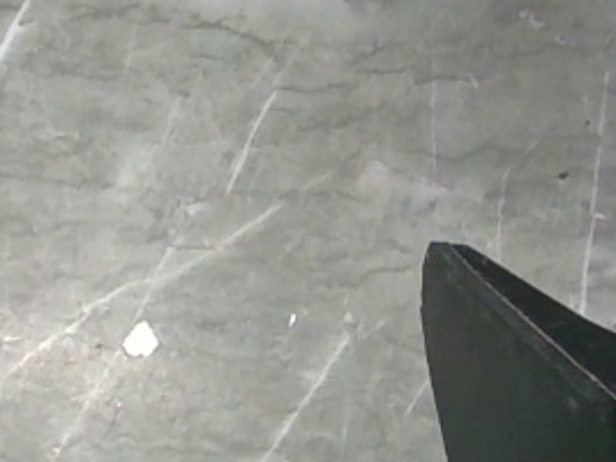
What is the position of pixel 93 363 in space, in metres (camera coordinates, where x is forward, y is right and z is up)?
(0.289, -0.062, -0.038)

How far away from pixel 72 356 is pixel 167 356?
0.028 metres

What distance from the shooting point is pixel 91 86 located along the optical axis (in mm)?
278

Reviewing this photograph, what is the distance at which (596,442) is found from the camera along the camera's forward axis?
88 mm

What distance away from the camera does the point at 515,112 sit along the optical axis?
26.7 centimetres

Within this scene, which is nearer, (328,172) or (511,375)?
(511,375)

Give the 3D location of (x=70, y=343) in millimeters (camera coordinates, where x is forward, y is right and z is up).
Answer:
(289, -69, -32)

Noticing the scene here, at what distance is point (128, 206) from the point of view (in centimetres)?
28.1

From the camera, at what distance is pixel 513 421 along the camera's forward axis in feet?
0.359

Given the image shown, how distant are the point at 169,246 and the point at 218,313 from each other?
0.076ft

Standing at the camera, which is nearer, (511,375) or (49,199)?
(511,375)

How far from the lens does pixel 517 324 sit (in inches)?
4.27

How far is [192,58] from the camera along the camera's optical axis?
0.274 metres

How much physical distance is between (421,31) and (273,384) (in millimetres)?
105

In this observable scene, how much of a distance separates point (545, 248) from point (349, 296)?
53mm

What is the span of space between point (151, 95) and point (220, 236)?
0.044m

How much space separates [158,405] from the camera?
289 mm

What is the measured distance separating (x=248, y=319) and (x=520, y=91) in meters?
0.096

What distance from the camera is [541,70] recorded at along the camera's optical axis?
26.5 centimetres

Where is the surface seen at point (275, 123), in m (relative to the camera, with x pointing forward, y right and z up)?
(0.274, -0.009, 0.030)
